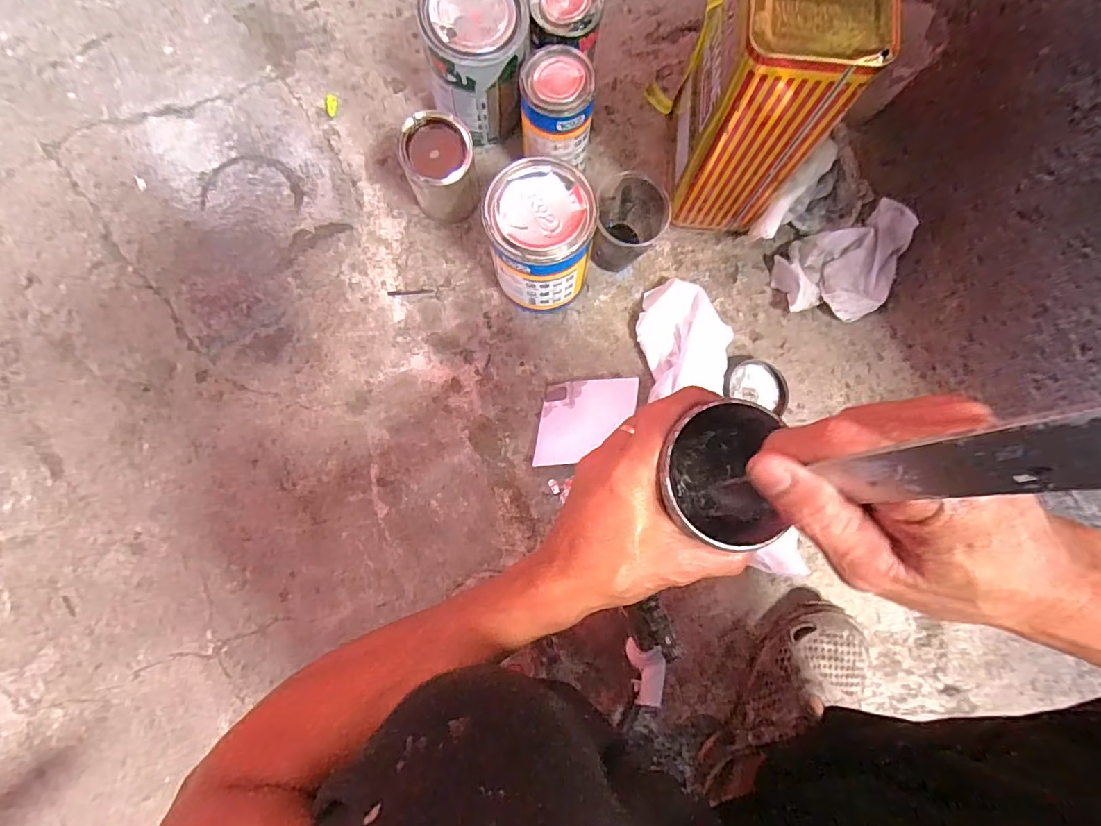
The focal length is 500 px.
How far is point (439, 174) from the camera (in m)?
0.507
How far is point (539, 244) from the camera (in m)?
0.470
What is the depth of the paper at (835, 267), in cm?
57.5
